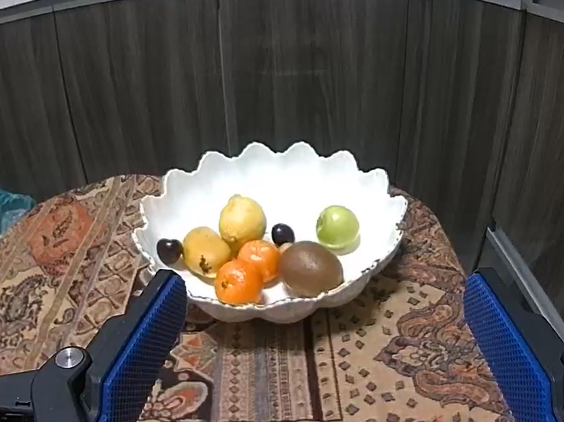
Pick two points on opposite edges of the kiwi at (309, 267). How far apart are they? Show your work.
Real span ≈ 5.4 cm
Edge pixels: (282, 279), (336, 256)
Span in pixels = √((336 − 282)² + (279 − 256)²) = 59 px
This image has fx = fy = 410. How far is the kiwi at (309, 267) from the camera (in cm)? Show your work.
Depth = focal length × real span / span in pixels = 410 × 5.4 / 59 = 37.5 cm
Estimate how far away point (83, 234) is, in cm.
46.0
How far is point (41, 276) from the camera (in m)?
0.379
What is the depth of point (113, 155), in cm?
90.8
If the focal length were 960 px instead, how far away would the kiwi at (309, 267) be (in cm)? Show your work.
Depth = focal length × real span / span in pixels = 960 × 5.4 / 59 = 87.9 cm
